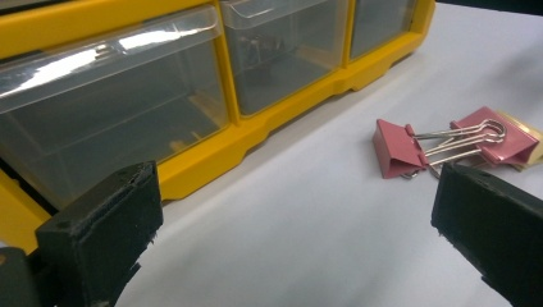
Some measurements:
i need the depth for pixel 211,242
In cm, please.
16.4

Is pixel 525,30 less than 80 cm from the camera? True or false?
true

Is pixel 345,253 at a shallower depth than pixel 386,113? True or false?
true

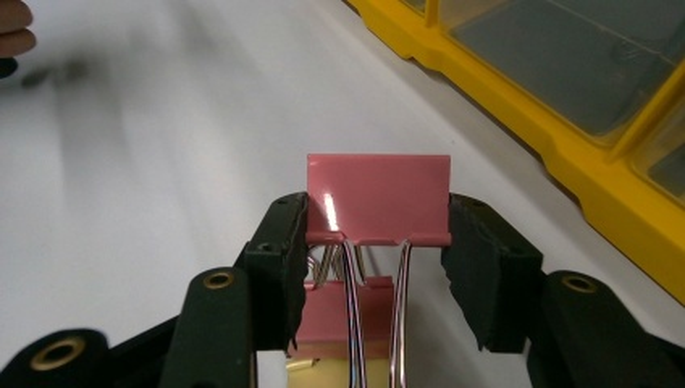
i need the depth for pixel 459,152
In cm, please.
18.4

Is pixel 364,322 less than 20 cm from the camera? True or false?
true

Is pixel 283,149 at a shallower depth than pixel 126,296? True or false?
false

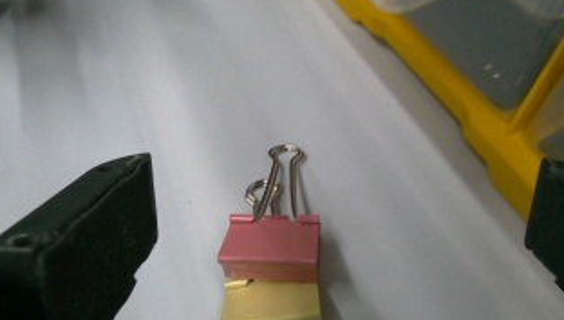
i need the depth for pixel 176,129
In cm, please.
24.3

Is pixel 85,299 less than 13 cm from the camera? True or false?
true

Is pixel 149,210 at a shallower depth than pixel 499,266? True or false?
true

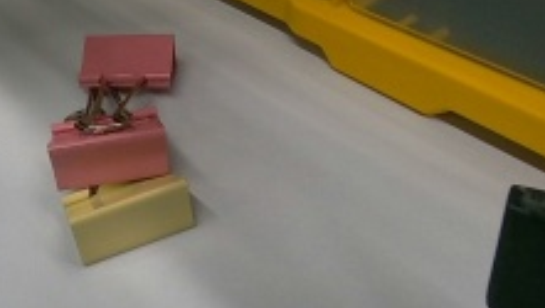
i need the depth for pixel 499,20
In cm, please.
21.4

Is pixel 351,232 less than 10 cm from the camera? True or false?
false

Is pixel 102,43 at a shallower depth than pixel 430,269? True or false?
false

